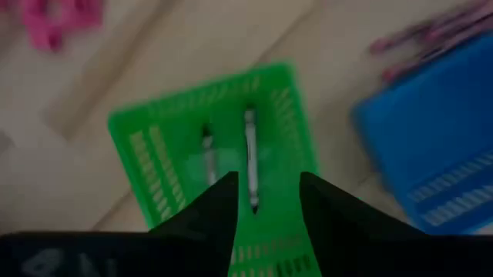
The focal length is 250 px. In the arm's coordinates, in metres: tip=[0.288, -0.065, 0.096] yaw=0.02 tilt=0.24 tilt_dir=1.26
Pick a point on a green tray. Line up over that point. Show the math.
Green tray: at (229, 154)
Spot straight below the gripper: (252, 150)
Gap right in the picture: about -0.018 m
Gap up in the picture: about -0.004 m
Picture right, in the arm's axes = (cos(yaw), sin(yaw)) = (cos(0.02), sin(0.02)) = (1.000, 0.020)
Picture up, in the arm's axes = (-sin(yaw), cos(yaw)) = (-0.020, 1.000)
Move = gap right * picture right + gap up * picture up = -0.018 * (1.000, 0.020) + (-0.004) * (-0.020, 1.000) = (-0.018, -0.004) m
Goal = tip + move = (0.288, -0.065) + (-0.018, -0.004) = (0.270, -0.069) m
Distance to move = sqrt((-0.018)^2 + (-0.004)^2) = 0.018 m
Lined up to begin with (within 0.02 m)? 0.018 < 0.02, so yes
